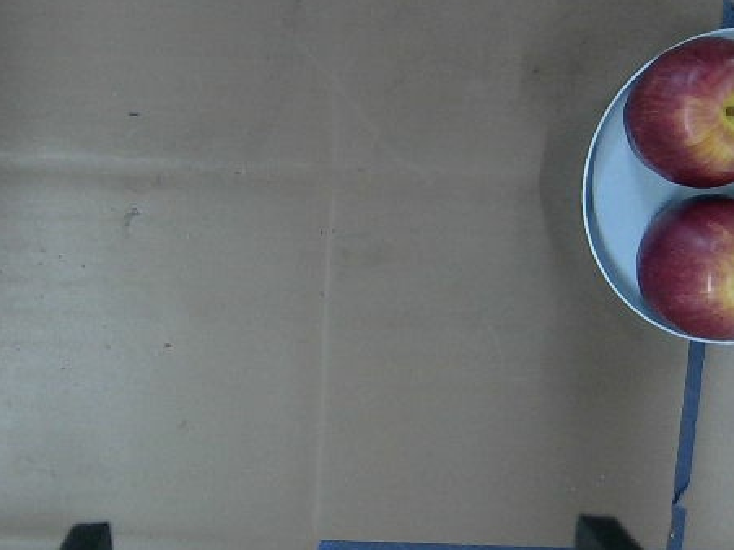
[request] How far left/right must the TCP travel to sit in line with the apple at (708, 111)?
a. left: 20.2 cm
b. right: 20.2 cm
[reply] b
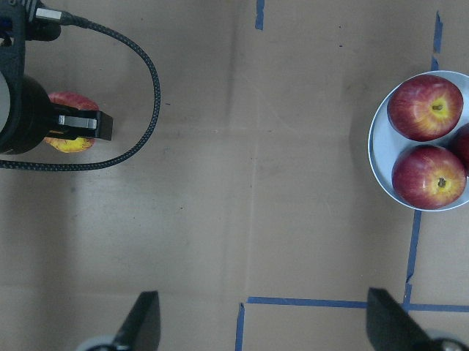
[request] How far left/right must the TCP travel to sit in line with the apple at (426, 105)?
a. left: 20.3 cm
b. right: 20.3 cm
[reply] b
